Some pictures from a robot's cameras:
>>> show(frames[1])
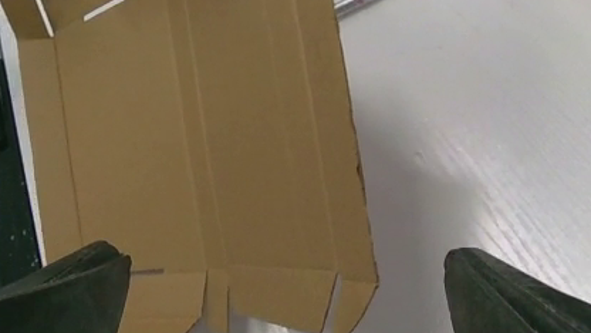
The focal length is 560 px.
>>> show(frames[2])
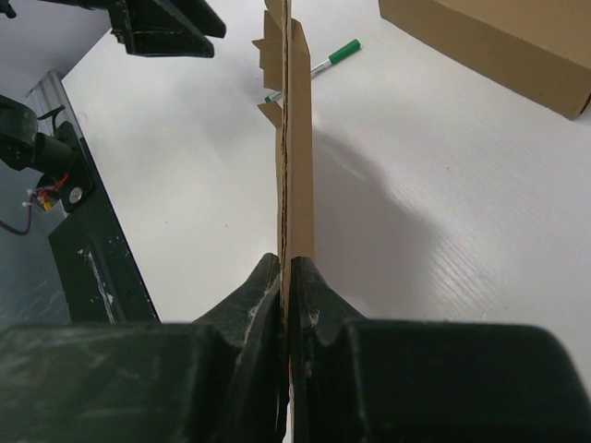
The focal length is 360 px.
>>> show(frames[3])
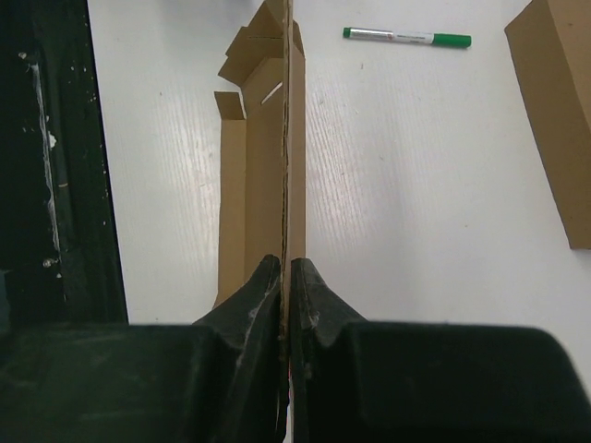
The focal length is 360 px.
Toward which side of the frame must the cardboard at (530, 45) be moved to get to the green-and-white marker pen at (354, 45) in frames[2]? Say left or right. left
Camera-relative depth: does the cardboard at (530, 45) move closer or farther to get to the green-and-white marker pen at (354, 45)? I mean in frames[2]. farther
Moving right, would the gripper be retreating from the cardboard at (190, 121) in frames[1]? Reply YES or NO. YES
